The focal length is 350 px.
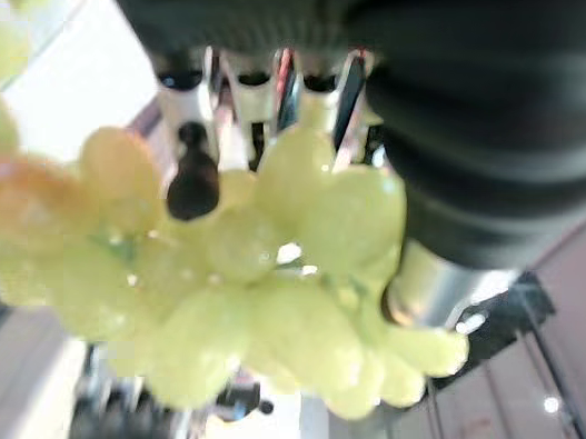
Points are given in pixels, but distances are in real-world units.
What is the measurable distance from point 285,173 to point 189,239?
0.114 ft

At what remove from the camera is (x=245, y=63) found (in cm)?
11.6

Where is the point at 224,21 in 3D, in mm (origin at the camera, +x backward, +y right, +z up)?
(-63, -12, 35)

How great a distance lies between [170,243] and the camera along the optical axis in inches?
3.87

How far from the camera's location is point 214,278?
0.320 ft

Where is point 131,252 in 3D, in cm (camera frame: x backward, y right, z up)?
(-9.8, -4.6, -1.0)

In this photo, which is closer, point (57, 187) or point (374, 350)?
point (57, 187)

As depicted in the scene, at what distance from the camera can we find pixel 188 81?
0.091 m

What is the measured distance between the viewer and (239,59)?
113 millimetres

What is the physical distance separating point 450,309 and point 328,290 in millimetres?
34

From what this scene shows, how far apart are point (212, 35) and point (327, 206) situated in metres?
0.051

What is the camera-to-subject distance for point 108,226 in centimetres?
9.6

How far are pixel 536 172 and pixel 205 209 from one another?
0.064 m

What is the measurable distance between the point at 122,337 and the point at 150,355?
0.036ft

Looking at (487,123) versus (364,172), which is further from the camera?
(364,172)

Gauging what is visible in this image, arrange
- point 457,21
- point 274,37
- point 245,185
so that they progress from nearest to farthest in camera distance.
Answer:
point 457,21 < point 274,37 < point 245,185

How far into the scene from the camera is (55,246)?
0.089 m

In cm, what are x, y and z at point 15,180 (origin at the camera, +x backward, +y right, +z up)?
(-8.7, -7.0, 1.0)

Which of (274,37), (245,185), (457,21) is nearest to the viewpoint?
(457,21)

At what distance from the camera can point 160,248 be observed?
9.8cm

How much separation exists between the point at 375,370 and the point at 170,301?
0.230 feet

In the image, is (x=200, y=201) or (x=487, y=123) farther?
(x=200, y=201)

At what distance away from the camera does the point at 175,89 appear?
92mm
